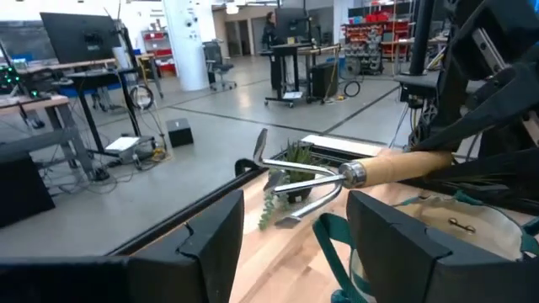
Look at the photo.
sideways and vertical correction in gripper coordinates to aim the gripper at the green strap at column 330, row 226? Go 52 mm right and 119 mm down.
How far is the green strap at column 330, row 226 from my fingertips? Roughly 201 mm.
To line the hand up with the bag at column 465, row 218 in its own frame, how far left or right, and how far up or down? It's 220 mm right and 127 mm down in the gripper's frame.
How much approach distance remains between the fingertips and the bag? Approximately 181 mm.
